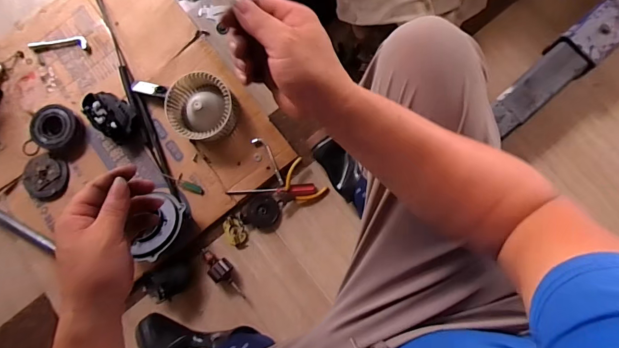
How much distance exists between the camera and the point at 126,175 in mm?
374

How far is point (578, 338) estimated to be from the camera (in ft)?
0.687

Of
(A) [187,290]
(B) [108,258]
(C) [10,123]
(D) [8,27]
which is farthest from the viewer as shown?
(D) [8,27]

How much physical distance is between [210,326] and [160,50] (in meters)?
0.637

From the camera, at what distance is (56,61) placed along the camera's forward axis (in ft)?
3.149

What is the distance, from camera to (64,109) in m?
0.888

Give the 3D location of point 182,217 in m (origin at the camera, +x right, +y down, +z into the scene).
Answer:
(-0.261, 0.090, 0.788)

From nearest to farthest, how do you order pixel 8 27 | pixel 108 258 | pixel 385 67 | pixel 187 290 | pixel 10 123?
pixel 108 258 < pixel 385 67 < pixel 187 290 < pixel 10 123 < pixel 8 27

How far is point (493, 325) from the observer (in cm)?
41.9

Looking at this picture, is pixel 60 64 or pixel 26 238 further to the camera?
pixel 60 64

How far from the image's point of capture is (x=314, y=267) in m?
0.847

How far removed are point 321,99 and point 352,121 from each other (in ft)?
0.107

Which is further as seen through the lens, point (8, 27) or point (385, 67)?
point (8, 27)

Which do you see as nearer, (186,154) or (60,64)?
(186,154)

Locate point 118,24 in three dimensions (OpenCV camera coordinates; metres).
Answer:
(-0.474, -0.372, 0.951)

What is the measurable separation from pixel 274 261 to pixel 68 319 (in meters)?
0.541

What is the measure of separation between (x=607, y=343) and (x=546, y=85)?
728 millimetres

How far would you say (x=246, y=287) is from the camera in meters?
0.828

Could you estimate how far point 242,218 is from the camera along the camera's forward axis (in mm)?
839

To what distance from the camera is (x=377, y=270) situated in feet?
1.508

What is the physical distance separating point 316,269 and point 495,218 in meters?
0.561

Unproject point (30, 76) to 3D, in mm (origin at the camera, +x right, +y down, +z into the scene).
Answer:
(-702, -245, 960)

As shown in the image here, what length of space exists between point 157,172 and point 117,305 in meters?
0.532
